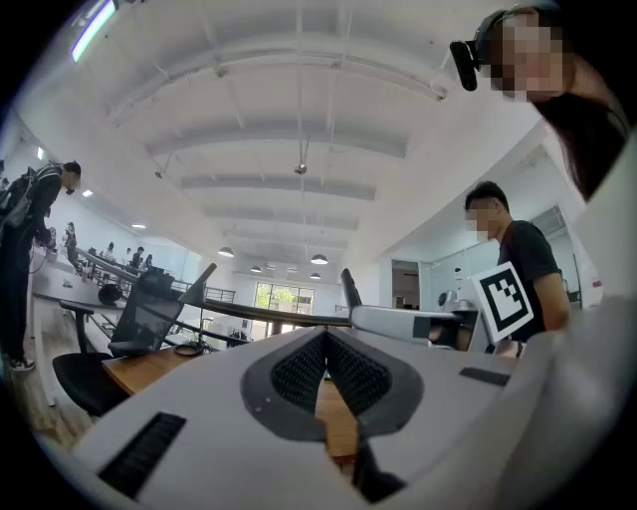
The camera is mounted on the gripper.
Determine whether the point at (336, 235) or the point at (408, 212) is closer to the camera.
The point at (408, 212)
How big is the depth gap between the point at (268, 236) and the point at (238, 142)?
10.6 ft
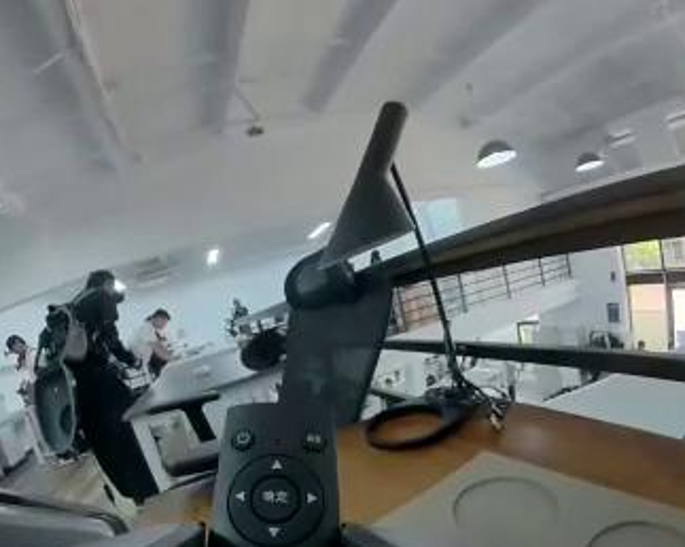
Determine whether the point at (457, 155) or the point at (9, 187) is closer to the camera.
The point at (9, 187)
